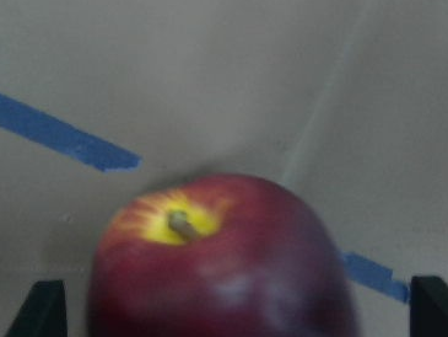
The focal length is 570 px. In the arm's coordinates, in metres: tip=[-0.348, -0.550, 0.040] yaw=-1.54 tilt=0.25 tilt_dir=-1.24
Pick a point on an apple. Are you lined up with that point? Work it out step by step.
Apple: pixel (224, 293)
Going straight down, the gripper lands at: (227, 282)
Error right in the picture ≈ -0.001 m
Error up in the picture ≈ -0.003 m
Picture right, in the arm's axes = (cos(yaw), sin(yaw)) = (cos(-1.54), sin(-1.54)) = (0.031, -1.000)
Picture up, in the arm's axes = (-sin(yaw), cos(yaw)) = (1.000, 0.031)
Move = error right × picture right + error up × picture up = -0.001 × (0.031, -1.000) + (-0.003) × (1.000, 0.031) = (-0.003, 0.001) m
New position = tip + move = (-0.348, -0.550) + (-0.003, 0.001) = (-0.351, -0.549) m
Length of the move = √((-0.003)² + 0.001²) = 0.003 m
Lined up (within 0.02 m)? 0.003 < 0.02, so yes
